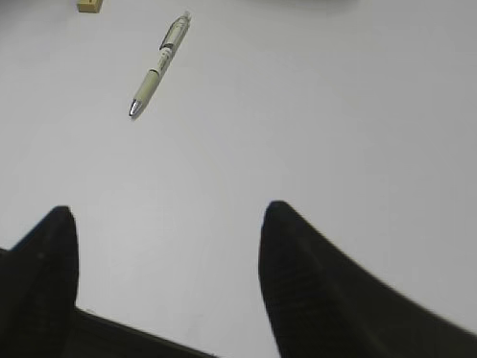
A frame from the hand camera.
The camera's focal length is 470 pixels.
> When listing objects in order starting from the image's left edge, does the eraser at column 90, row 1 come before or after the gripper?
Before
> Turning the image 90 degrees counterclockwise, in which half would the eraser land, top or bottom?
Bottom
